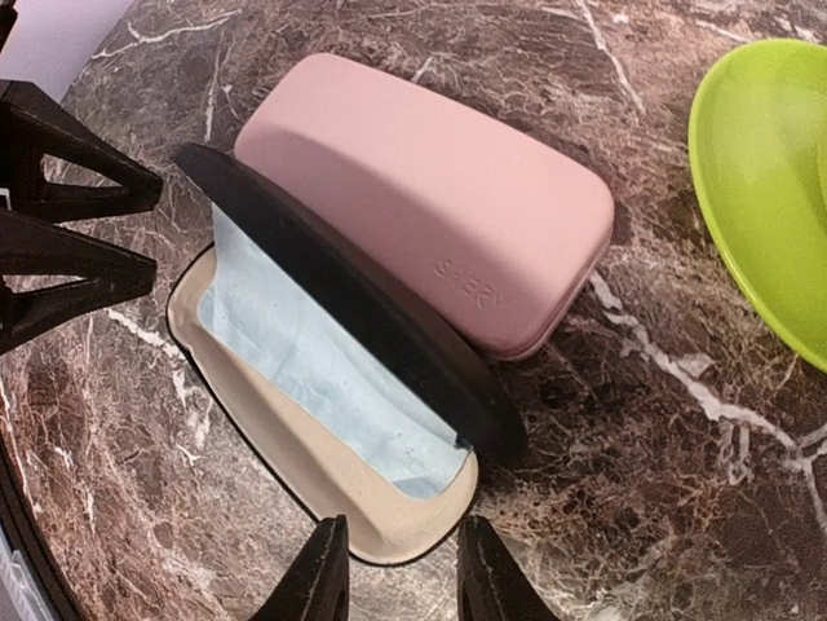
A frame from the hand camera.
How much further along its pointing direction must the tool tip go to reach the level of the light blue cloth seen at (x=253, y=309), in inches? 3.9 in
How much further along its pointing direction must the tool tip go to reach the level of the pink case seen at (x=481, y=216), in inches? 2.9 in
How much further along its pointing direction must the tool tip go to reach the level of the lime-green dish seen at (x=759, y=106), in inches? 3.7 in
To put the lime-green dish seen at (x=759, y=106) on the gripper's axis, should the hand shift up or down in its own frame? up
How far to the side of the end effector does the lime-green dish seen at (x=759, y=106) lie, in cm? right by 15.1 cm
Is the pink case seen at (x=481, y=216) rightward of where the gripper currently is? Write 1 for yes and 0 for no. 1
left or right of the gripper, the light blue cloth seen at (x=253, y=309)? left
